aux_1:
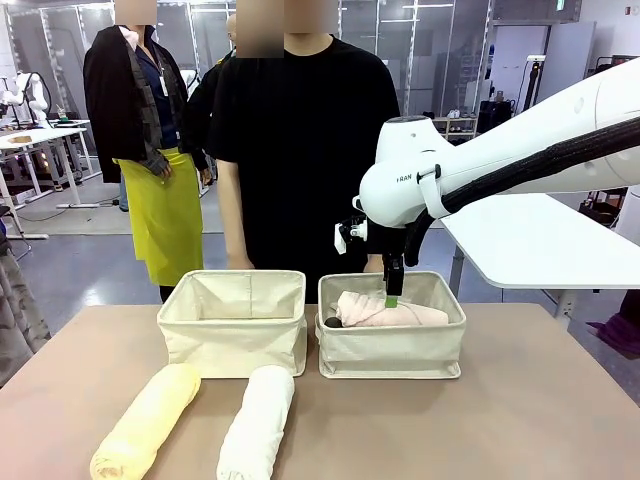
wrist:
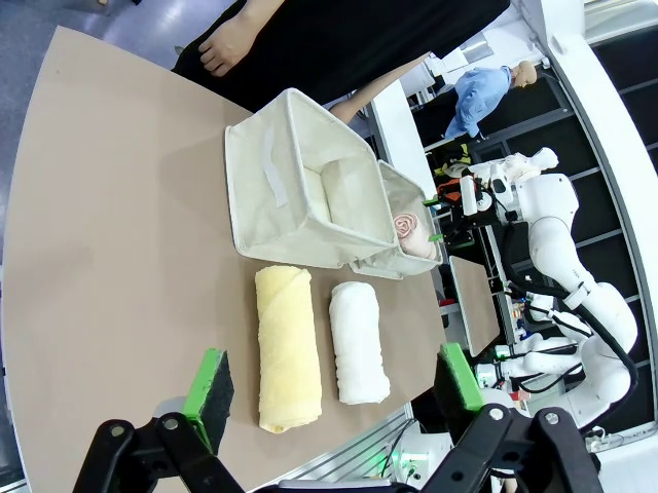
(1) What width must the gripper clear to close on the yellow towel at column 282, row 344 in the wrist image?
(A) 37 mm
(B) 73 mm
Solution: (B)
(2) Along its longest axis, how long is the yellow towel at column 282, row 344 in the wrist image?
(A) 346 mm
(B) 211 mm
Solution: (B)
